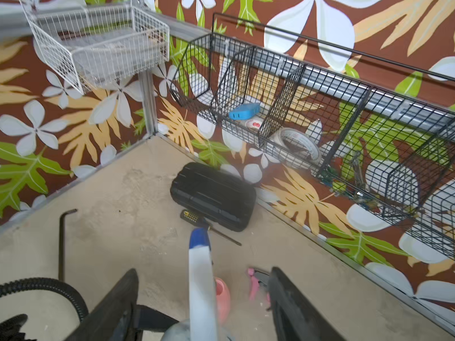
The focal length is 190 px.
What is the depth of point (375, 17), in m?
0.29
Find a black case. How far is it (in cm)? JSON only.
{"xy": [213, 193], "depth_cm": 56.2}
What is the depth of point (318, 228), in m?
0.58
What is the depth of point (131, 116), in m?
0.76
